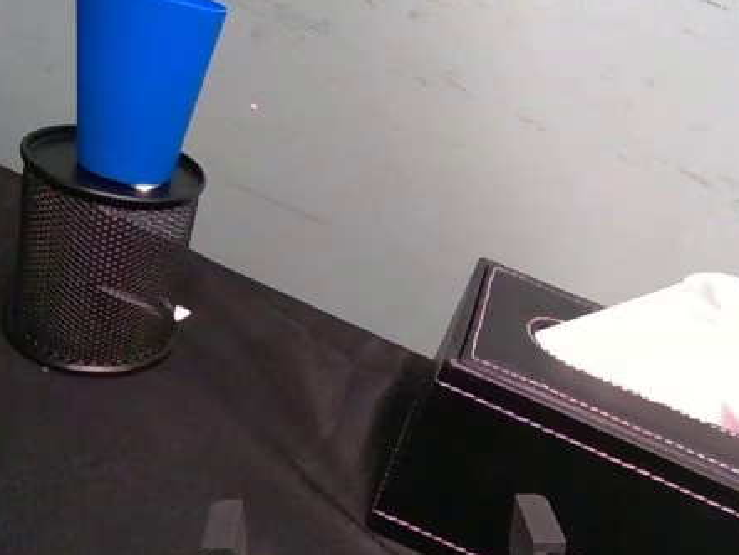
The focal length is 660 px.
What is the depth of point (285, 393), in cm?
36.1
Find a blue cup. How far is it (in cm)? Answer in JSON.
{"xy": [148, 29], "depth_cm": 25.9}
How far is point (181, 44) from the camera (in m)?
0.267
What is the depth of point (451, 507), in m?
0.278
